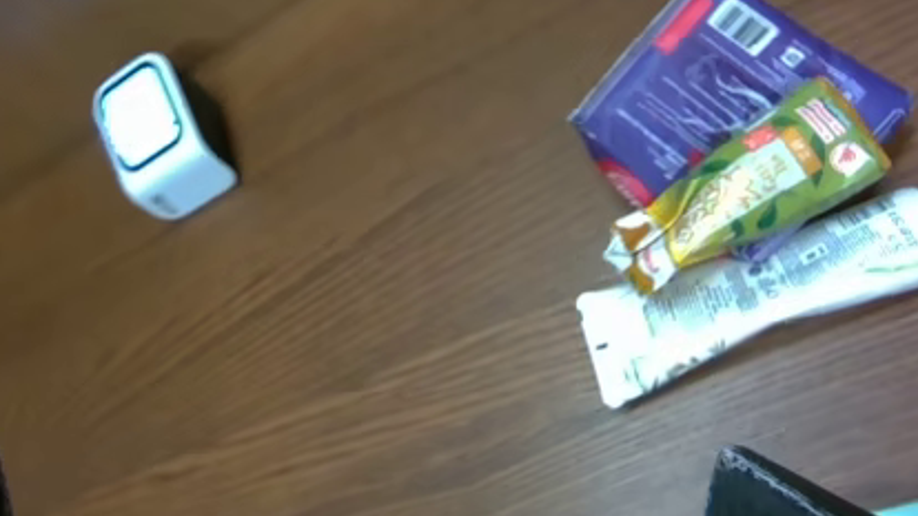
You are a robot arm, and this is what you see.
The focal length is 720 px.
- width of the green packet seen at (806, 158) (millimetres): 48
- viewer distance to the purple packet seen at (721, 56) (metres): 0.395
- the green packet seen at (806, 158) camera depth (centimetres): 34.7
